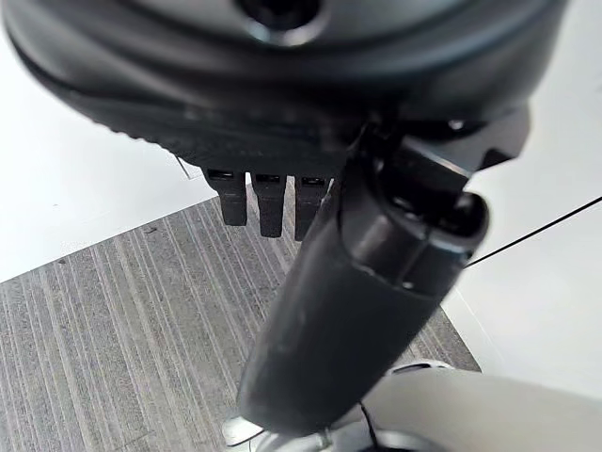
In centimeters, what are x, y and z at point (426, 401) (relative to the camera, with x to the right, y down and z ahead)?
(3.5, 5.1, 8.9)

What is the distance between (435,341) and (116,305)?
27.17 inches

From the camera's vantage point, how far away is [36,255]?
614 millimetres

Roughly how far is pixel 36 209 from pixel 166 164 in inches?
9.03

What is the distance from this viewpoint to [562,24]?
9.22 inches

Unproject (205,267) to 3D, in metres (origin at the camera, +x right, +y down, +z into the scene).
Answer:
(-0.254, 0.072, 0.666)

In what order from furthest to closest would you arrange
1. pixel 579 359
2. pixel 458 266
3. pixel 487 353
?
1. pixel 487 353
2. pixel 579 359
3. pixel 458 266

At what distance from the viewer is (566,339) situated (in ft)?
1.272

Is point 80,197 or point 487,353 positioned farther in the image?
point 487,353

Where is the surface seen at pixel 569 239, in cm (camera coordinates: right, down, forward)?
(28.9, 0.3, 32.0)

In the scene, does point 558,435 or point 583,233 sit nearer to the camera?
point 558,435

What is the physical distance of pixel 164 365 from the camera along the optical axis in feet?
1.952

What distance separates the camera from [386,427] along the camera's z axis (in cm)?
8.3

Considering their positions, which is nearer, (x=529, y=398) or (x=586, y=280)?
(x=529, y=398)

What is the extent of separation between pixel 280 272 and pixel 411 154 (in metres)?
0.635

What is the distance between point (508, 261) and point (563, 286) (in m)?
0.077

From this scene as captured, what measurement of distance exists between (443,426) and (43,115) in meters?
0.526

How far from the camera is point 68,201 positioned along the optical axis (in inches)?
20.07

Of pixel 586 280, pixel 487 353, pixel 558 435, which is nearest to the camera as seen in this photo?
pixel 558 435

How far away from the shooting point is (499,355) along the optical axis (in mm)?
561

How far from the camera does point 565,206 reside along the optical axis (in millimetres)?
308

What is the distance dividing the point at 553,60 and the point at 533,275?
0.266 meters

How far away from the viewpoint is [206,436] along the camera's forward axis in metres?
0.557
